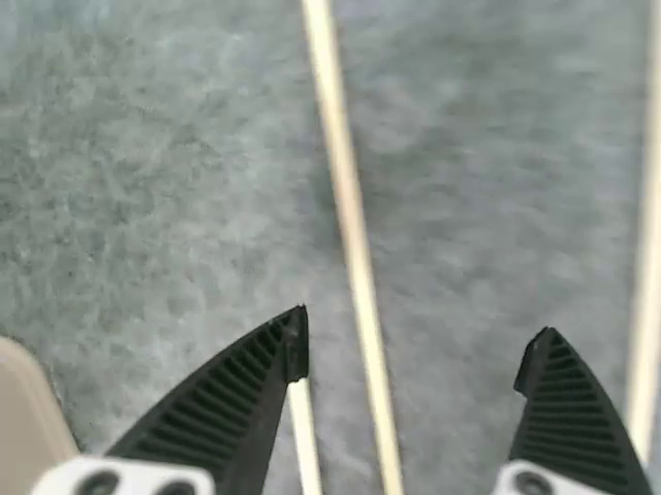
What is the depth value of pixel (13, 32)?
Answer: 14.3 centimetres
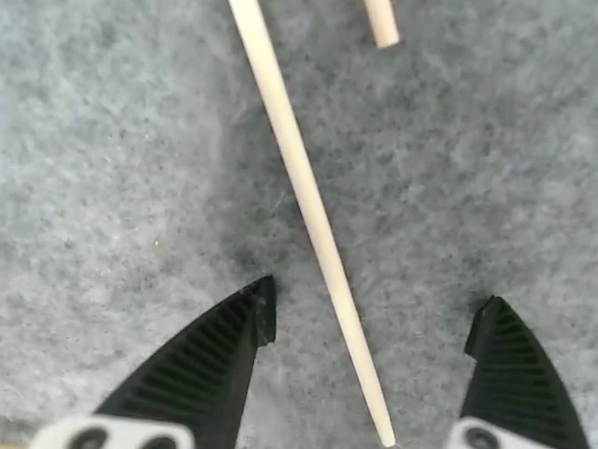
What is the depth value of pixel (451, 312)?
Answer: 11.9 centimetres
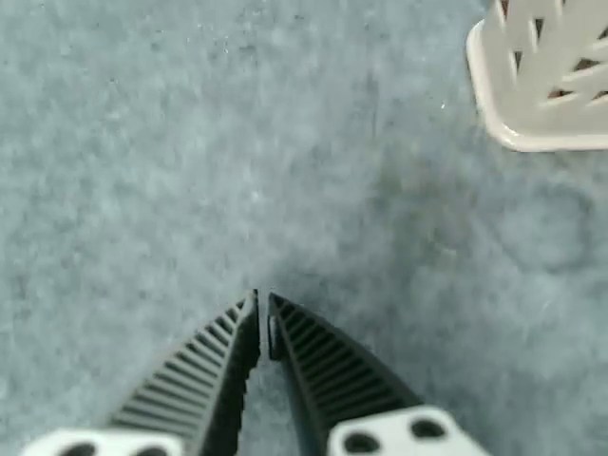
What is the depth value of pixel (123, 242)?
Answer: 16.7 centimetres
